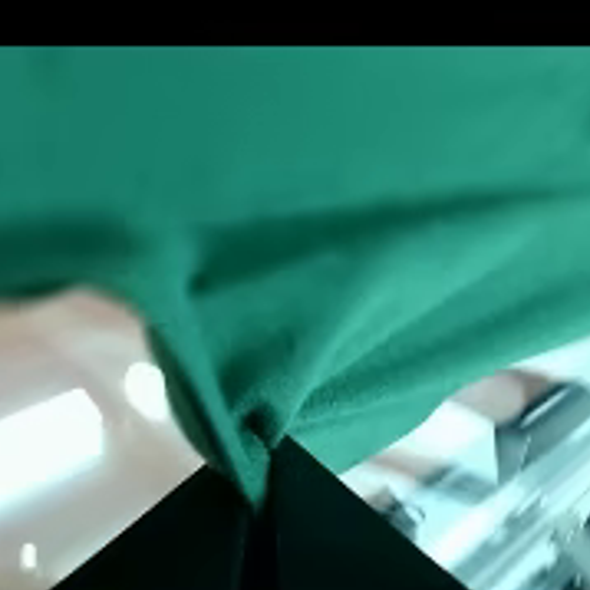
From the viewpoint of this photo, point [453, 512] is 54 cm away.
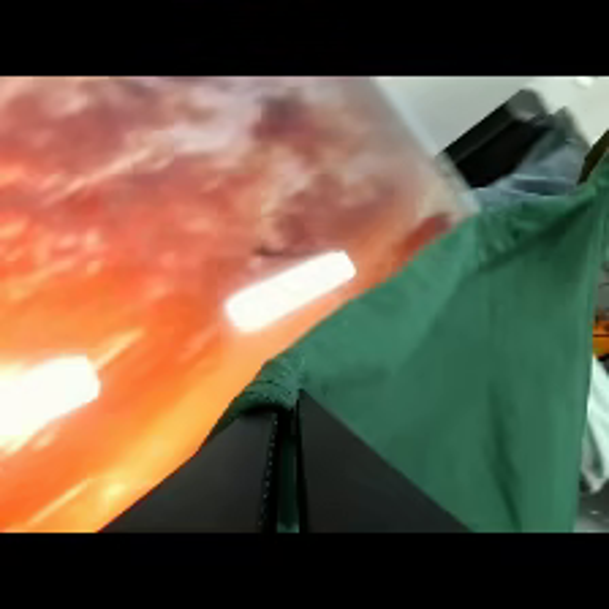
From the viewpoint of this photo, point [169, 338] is 61 cm away.
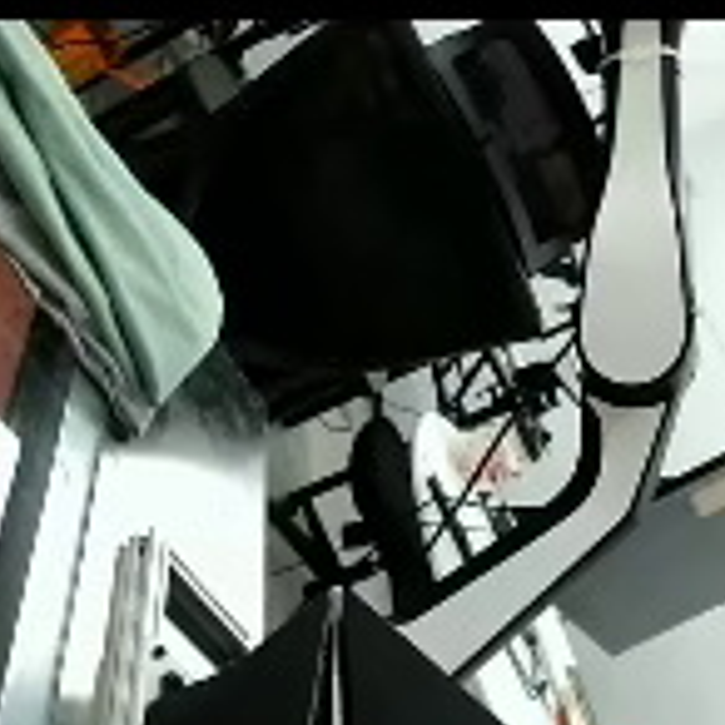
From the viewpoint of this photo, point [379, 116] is 154 cm away.
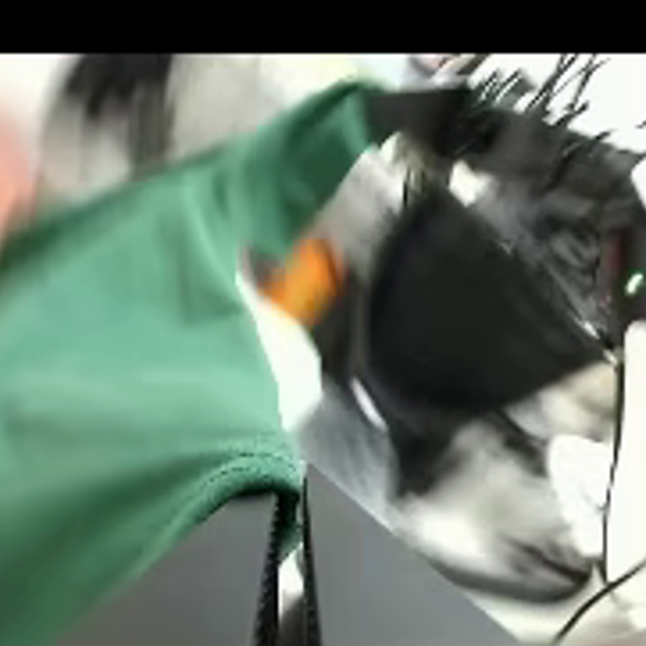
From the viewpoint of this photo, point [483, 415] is 181 cm away.
